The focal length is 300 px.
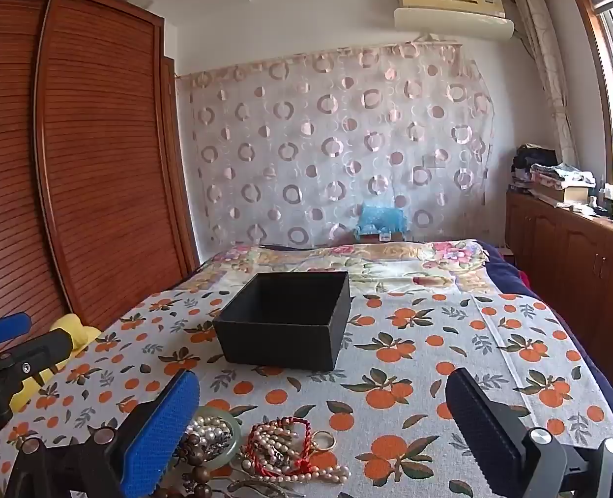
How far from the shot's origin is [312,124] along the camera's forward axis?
2047 millimetres

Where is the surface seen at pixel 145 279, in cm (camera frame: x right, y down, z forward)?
(-69.8, 11.3, 118.0)

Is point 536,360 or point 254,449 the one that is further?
point 536,360

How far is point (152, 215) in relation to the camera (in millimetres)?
1245

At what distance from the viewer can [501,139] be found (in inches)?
69.94

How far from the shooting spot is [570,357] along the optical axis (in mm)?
223

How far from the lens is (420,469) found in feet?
0.539

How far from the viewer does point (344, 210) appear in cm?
219.7

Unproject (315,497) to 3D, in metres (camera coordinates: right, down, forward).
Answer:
(0.004, 0.170, 0.157)

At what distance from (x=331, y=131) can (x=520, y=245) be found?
5.064ft

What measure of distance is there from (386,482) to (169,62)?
2773 mm

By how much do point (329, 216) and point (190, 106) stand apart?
1.446 meters

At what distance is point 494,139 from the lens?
1.788 meters

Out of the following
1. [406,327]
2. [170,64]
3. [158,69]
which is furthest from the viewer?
[170,64]

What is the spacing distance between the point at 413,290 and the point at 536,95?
197.6 cm

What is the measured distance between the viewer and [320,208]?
221.5 centimetres

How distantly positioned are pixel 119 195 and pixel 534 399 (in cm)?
132.9

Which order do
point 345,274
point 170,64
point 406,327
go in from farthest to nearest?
1. point 170,64
2. point 345,274
3. point 406,327

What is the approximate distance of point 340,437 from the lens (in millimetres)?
208

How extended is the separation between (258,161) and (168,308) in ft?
6.163

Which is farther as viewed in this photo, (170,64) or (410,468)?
(170,64)

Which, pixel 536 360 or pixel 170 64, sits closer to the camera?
pixel 536 360

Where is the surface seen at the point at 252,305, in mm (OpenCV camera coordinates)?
(-71, 73, 391)
